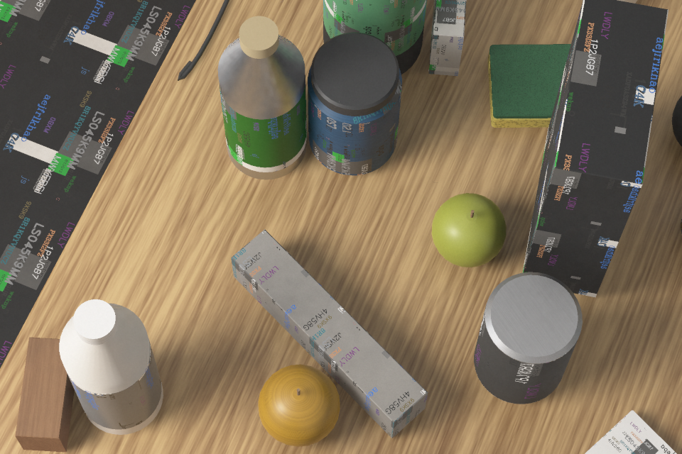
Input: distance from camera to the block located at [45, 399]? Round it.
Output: About 1.3 m.
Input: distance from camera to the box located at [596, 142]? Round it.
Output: About 1.2 m.
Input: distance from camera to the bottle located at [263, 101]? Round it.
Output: About 1.3 m.
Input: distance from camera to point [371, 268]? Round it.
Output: About 1.4 m.
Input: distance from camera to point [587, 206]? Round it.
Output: About 1.2 m.
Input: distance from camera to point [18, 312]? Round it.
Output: About 2.2 m.
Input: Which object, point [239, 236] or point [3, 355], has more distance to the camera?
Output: Point [3, 355].
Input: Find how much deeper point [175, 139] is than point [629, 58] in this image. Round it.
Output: About 0.2 m.
